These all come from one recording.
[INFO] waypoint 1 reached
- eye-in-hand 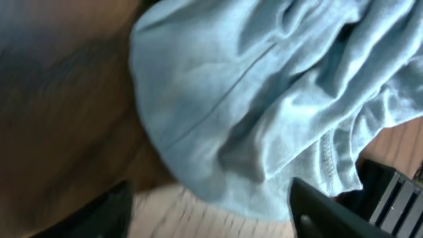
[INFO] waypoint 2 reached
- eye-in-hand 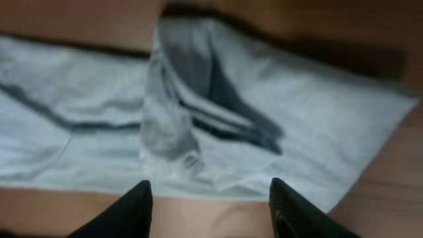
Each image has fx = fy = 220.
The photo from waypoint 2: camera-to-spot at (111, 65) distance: 16.9 cm
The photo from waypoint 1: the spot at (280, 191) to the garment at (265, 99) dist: 5.7 cm
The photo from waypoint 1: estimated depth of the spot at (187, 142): 10.8 cm
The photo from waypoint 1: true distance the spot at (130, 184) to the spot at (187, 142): 3.4 cm
